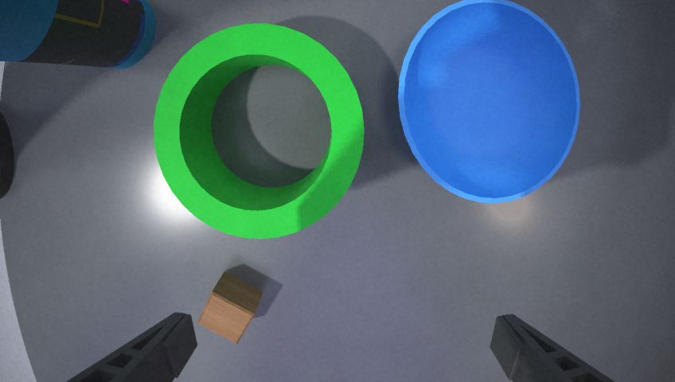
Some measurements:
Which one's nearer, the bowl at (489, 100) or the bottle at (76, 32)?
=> bottle
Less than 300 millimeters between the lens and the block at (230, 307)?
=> yes
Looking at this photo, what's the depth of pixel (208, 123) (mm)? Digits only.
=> 200
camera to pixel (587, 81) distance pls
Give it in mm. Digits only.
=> 199
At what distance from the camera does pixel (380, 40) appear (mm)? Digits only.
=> 194
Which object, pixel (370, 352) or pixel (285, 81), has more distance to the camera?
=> pixel (370, 352)
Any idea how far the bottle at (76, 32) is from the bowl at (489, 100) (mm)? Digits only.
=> 232
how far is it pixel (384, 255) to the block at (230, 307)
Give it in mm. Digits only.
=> 106
